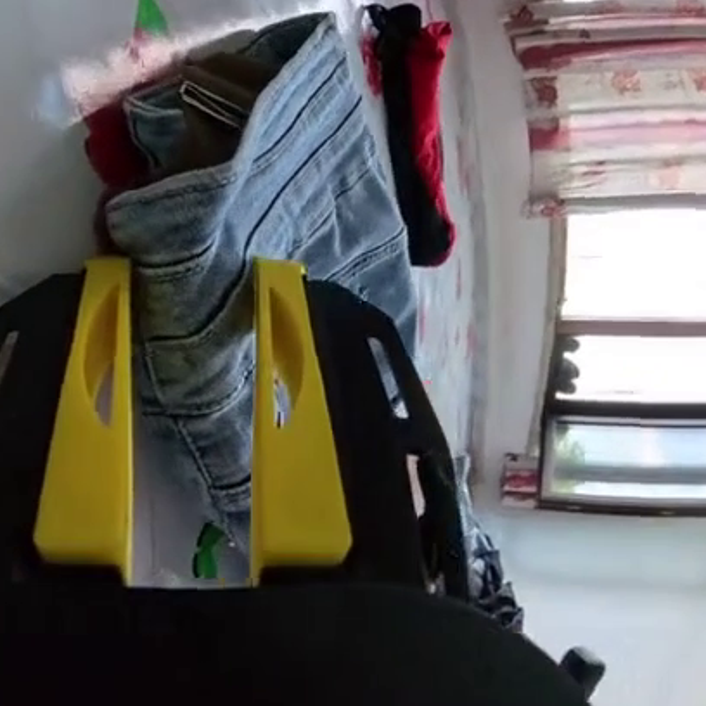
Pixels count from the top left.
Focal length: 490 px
Which one's further back, pixel <78, 101> or pixel <44, 478>?
Answer: Pixel <78, 101>
Compute the depth of pixel <73, 499> in camera coordinates. Report lengths in centimetres.
Answer: 6 cm
Which is closer: pixel <490, 295>, pixel <597, 184>?
Answer: Pixel <597, 184>
What's the as-the-crow-flies distance from pixel <530, 153> to pixel <44, 478> in centimetres?
Answer: 192 cm
Identify the one closer to the camera: pixel <530, 153> or pixel <634, 369>.
Answer: Pixel <530, 153>
